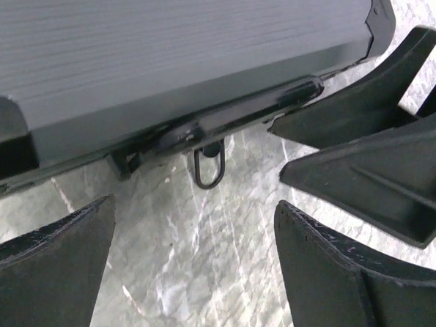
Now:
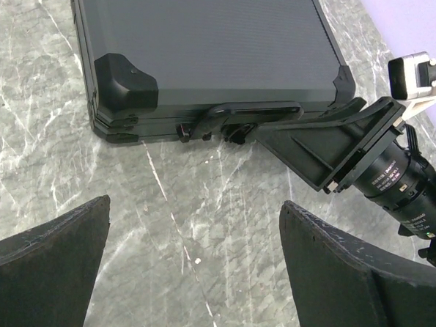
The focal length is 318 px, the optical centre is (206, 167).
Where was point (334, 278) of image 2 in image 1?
on the gripper
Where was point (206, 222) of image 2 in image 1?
[180, 281]
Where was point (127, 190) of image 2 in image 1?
hidden
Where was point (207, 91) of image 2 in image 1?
[151, 99]
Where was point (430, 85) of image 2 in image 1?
out of view
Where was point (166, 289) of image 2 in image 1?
out of view
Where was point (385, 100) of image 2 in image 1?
moved
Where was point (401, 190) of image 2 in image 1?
moved
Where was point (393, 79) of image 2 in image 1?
out of view
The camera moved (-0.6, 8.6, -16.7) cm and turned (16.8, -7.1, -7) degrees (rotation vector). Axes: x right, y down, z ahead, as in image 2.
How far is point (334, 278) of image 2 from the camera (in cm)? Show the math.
In image 1: it moves with the camera, so can't triangulate
Depth by eye ~ 8.5 cm
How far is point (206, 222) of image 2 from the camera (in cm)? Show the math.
In image 1: (180, 281)
Lens distortion: small
With the camera's turn undone = (180, 281) rotated by (-16.8, 7.1, 7) degrees = (196, 399)
Shift in y = 399 - 222 = 177 px
Pixels from centre = 399 - 167 = 232 px
Depth = (focal length * move down - pixels from centre * move ahead) / shift = (318 * 8.6 - 232 * (-16.7)) / 177 = (2734.8 - (-3874.4)) / 177 = 6609.2 / 177 = 37.3 cm
